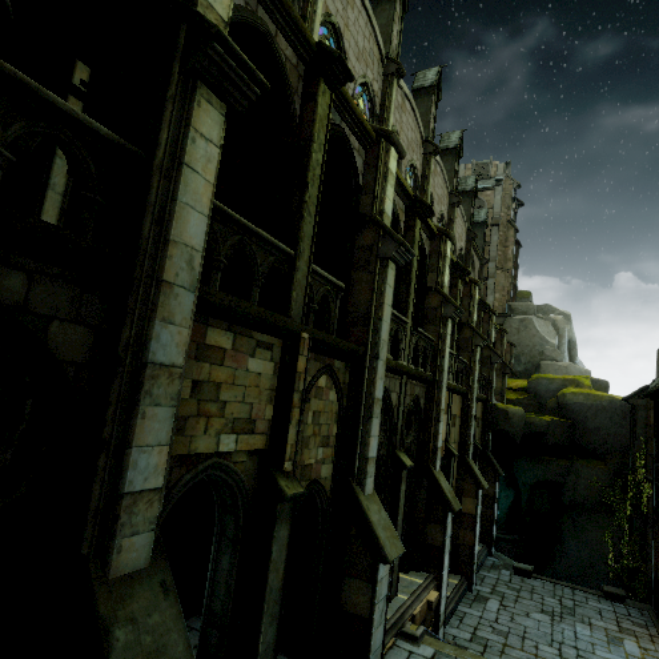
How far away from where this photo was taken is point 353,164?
1018 centimetres

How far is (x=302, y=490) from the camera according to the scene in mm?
7100

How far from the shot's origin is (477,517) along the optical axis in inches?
732

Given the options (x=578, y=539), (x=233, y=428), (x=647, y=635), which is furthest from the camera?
(x=578, y=539)

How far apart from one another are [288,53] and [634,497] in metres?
26.7

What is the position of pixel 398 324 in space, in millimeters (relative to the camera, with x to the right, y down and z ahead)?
(1982, -133, 12064)

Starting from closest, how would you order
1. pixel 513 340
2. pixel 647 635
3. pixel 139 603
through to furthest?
1. pixel 139 603
2. pixel 647 635
3. pixel 513 340

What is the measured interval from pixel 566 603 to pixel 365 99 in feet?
76.3

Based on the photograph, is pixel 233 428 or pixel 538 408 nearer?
pixel 233 428

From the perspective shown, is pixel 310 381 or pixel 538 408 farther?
pixel 538 408

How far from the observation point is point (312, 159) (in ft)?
25.9

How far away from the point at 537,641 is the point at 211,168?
60.0ft

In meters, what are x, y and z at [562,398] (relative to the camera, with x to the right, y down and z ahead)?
(15.99, 4.78, 28.57)

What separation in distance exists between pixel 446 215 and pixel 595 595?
22.7 m

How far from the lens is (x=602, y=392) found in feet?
98.6

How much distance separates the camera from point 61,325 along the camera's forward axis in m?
4.19

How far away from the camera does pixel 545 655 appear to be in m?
13.7

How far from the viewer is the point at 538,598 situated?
18.2 metres

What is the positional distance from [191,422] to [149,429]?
1123mm

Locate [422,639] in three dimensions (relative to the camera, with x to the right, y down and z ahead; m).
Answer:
(2.28, 7.59, 10.11)

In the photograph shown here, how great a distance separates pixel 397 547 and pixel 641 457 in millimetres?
20188

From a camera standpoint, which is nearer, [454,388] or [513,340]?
[454,388]

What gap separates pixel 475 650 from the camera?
13610mm
